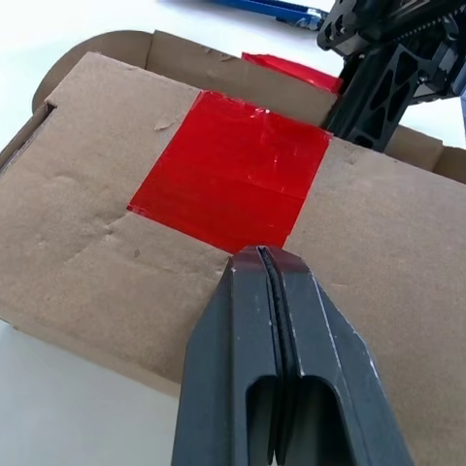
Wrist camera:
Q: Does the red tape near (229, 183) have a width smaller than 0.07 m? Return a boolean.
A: True
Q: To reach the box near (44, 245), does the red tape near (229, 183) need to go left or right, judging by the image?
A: Left.
